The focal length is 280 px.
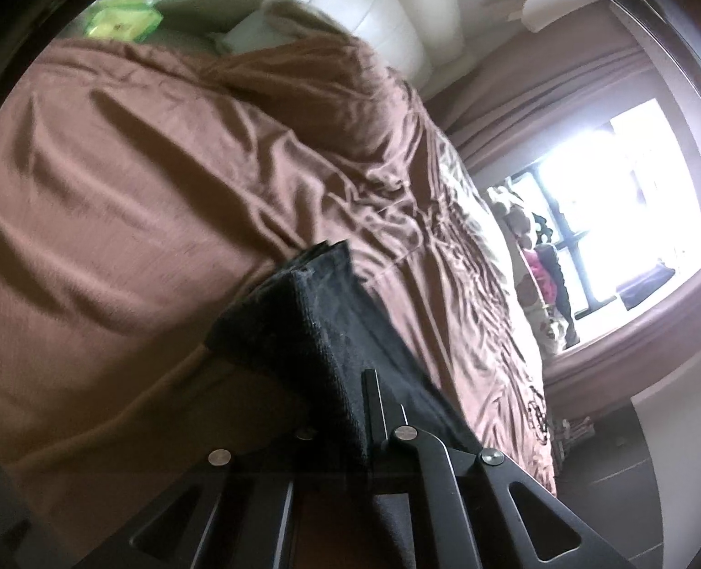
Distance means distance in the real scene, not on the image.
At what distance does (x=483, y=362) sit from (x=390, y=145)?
45.7 cm

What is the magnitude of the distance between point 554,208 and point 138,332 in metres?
2.65

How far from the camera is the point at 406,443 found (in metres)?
0.07

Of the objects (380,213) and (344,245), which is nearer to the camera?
(344,245)

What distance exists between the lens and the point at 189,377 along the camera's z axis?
129mm

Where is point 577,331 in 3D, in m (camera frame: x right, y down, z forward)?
(1.657, 0.311, 1.538)

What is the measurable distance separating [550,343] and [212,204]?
1.94m

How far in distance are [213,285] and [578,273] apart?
2793 mm

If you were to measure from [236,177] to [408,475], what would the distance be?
26.9 cm

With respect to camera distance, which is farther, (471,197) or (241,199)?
(471,197)

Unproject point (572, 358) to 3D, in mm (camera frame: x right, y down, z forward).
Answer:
(1428, 446, 1340)

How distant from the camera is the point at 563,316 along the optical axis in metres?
1.53

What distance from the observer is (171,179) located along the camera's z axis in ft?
0.59

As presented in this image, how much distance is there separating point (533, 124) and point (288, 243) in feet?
4.95

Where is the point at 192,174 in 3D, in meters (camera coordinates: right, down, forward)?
(-0.128, -0.091, 0.189)

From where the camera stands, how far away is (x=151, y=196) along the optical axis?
0.523 ft

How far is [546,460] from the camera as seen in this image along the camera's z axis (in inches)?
24.79

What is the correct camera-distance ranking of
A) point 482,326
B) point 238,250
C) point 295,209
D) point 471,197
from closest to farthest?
point 238,250 < point 295,209 < point 482,326 < point 471,197

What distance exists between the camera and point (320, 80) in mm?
329

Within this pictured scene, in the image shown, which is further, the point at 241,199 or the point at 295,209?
the point at 295,209

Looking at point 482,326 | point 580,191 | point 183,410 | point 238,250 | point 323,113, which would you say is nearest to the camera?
point 183,410

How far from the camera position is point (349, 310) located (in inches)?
10.25

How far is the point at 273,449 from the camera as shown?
0.07 m
